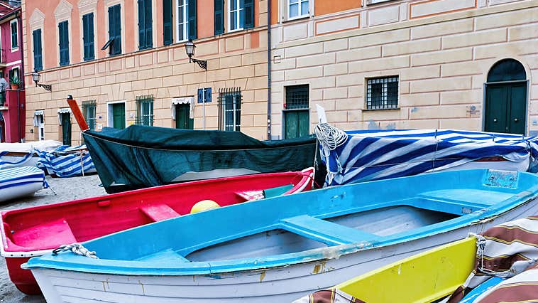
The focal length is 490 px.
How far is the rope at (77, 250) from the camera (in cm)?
257.6
